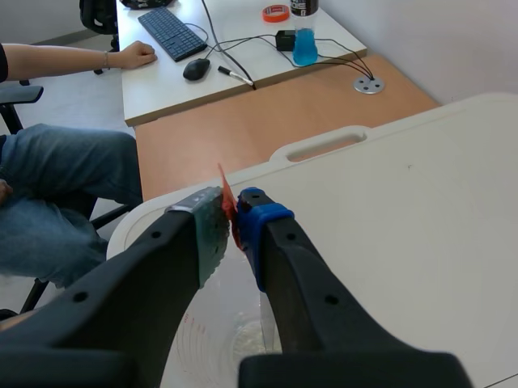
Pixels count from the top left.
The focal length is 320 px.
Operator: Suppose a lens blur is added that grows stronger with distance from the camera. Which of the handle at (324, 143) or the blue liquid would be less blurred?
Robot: The handle.
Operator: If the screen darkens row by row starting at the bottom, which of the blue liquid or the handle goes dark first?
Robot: The handle.
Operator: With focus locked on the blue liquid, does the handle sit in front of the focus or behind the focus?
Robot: In front of the focus.
